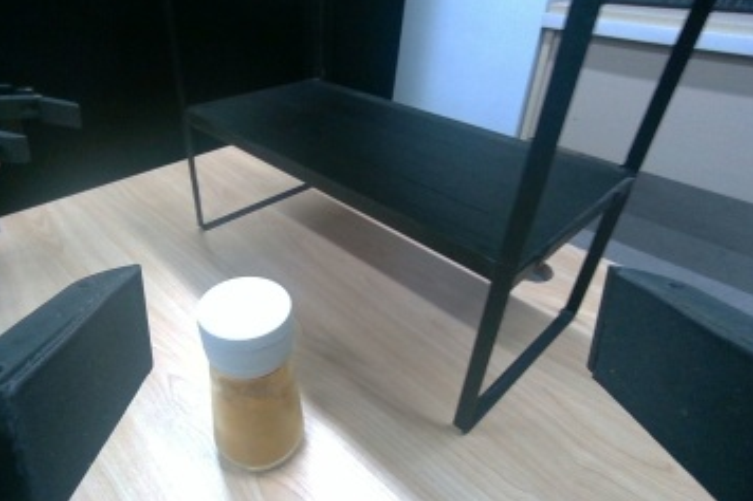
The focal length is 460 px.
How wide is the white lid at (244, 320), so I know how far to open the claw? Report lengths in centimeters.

6.2

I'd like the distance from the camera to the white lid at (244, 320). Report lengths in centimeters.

31.0

